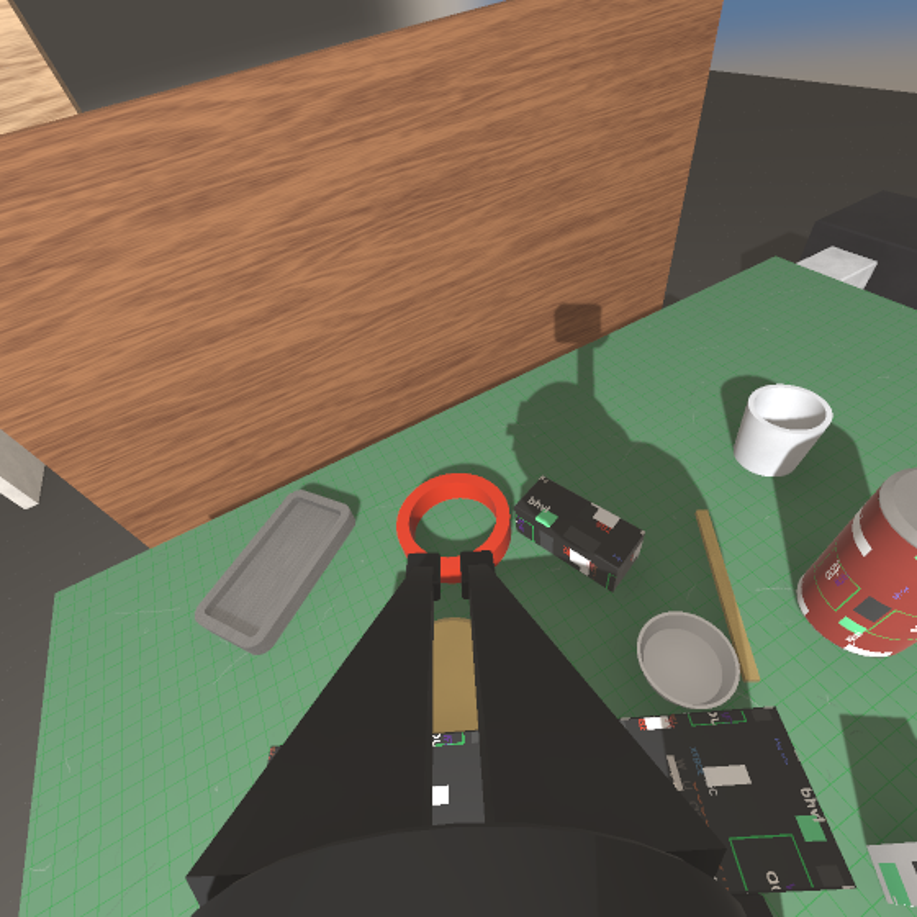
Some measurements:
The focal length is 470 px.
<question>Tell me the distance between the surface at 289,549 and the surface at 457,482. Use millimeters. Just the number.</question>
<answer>164</answer>
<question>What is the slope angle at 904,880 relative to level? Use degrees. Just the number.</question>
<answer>90</answer>
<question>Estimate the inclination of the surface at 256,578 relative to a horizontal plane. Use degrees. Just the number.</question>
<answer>0</answer>
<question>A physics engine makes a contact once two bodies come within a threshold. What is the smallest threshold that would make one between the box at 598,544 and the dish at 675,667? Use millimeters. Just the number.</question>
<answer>34</answer>
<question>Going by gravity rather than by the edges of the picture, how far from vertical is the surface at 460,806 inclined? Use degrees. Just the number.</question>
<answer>90</answer>
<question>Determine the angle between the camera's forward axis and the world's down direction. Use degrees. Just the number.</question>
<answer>42</answer>
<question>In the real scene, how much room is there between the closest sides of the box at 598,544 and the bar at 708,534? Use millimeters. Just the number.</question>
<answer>52</answer>
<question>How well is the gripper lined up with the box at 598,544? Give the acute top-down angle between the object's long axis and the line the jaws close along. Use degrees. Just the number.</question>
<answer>44</answer>
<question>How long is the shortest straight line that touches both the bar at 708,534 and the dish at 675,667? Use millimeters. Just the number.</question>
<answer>9</answer>
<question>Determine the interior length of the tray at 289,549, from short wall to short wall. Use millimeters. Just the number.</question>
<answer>125</answer>
